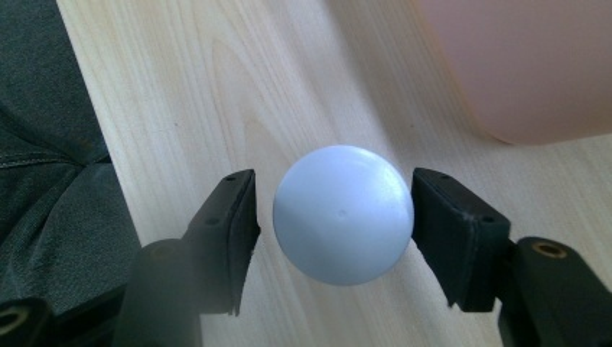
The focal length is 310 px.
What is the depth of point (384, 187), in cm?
8.4
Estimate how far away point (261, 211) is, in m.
0.148
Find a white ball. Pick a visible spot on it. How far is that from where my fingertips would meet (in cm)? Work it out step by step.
Where the fingertips would meet: at (330, 191), depth ≈ 11.2 cm
White ball: at (342, 198), depth ≈ 8.3 cm
Ahead = object depth - fingertip depth = 8.3 - 11.2 = -2.9 cm
Right of the fingertips ≈ 0.1 cm
Down from the fingertips ≈ 0.0 cm
Total distance = sqrt(ahead^2 + right^2 + down^2) = sqrt((-2.9)^2 + 0.1^2 + 0.0^2) = 2.9 cm
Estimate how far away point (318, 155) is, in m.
0.087
